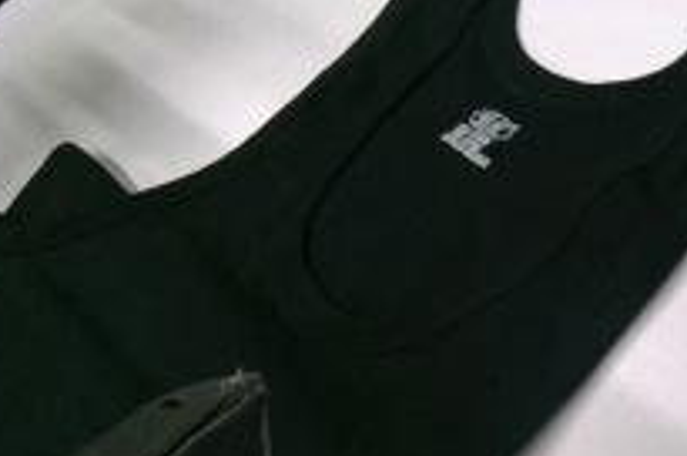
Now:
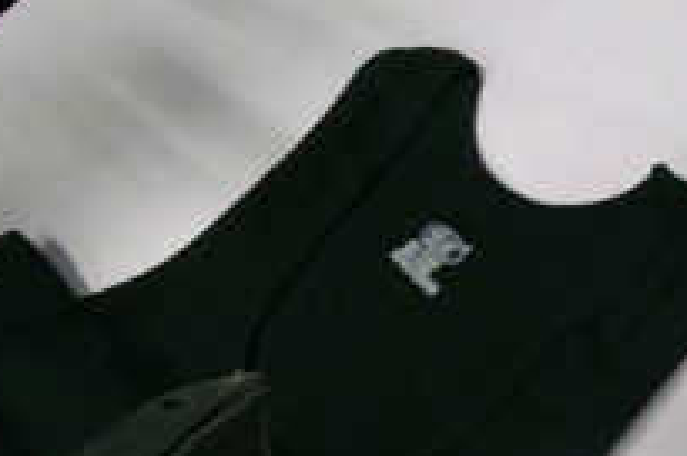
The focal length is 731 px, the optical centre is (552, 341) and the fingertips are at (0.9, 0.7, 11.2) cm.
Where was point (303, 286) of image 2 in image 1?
[356, 169]
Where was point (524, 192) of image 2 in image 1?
[569, 75]
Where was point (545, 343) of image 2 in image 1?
[596, 196]
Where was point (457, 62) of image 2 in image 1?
out of view
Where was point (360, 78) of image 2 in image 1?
out of view
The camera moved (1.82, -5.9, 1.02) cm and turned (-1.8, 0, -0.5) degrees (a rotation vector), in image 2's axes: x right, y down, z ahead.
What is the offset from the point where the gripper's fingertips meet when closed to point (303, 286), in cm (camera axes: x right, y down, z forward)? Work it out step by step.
In image 1: (356, 169)
Lens distortion: small
With the camera's turn undone = (356, 169) rotated by (1.8, 0, 0.5) degrees = (356, 143)
Shift in y = 143 − 286 = -143 px
Pixels from centre = 143 − 341 = -198 px
Depth = (focal length × move down − pixels from centre × move ahead) / shift = (731 × (-5.9) − (-198) × 1.02) / (-143) = (-4312.9 − (-201.96)) / (-143) = -4110.94 / (-143) = 28.7 cm
Right of the camera = (x − centre x) × depth / focal length = (303 − 552) × 28.7 / 731 = -9.8 cm
Down from the camera = (y − centre y) × depth / focal length = (286 − 341) × 28.7 / 731 = -2.2 cm
From the fingertips = (right, down, depth) − fingertips = (-9.8, -2.2, 28.7) − (0.9, 0.7, 11.2) = (-10.7, -2.9, 17.5) cm
Is that point where the fingertips would close? no
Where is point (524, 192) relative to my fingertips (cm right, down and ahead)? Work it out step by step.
In image 1: (569, 75)
Lens distortion: small
With the camera's turn undone = (569, 75) rotated by (1.8, 0, 0.5) degrees = (572, 49)
Shift in y = 49 − 192 = -143 px
Pixels from centre = 49 − 341 = -292 px
Depth = (focal length × move down − pixels from centre × move ahead) / shift = (731 × (-5.9) − (-292) × 1.02) / (-143) = (-4312.9 − (-297.84)) / (-143) = -4015.06 / (-143) = 28.1 cm
Right of the camera = (x − centre x) × depth / focal length = (524 − 552) × 28.1 / 731 = -1.1 cm
Down from the camera = (y − centre y) × depth / focal length = (192 − 341) × 28.1 / 731 = -5.7 cm
From the fingertips = (right, down, depth) − fingertips = (-1.1, -5.7, 28.1) − (0.9, 0.7, 11.2) = (-2.0, -6.4, 16.9) cm
Is that point where the fingertips would close? no
